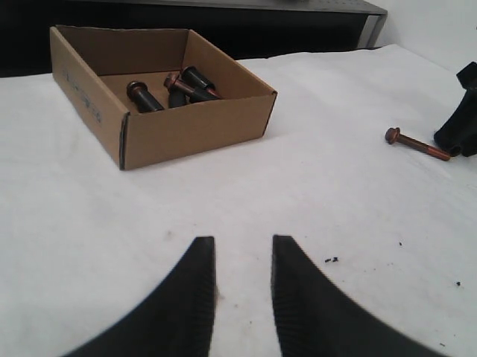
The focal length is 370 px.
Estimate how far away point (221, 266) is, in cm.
23.1
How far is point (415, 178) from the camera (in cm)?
37.0
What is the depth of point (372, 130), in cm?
43.6
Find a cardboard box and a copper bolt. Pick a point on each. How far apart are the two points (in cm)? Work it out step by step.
Cardboard box: pixel (97, 61), depth: about 37.3 cm
Copper bolt: pixel (393, 134), depth: about 41.0 cm
Gap across the image: about 32.1 cm
Depth gap = 41.0 - 37.3 = 3.7 cm
Distance = sqrt(gap across the image^2 + depth gap^2) = sqrt(32.1^2 + 3.7^2) = 32.3 cm
